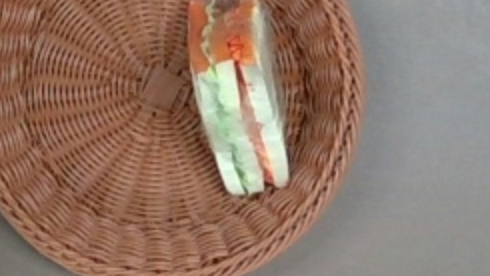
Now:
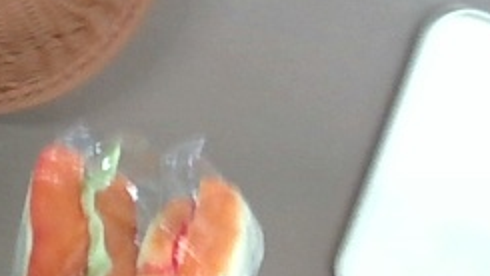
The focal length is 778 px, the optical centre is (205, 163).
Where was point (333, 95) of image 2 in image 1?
out of view
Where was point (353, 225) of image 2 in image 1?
out of view
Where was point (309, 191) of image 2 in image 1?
out of view
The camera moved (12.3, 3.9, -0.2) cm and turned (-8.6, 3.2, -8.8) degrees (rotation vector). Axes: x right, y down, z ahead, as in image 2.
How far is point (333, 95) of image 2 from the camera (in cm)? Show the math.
Match in image 1: out of view, so can't triangulate
Estimated depth ~ 64.0 cm
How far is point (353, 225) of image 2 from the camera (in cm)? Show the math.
Match in image 1: out of view, so can't triangulate
Estimated depth ~ 66.6 cm
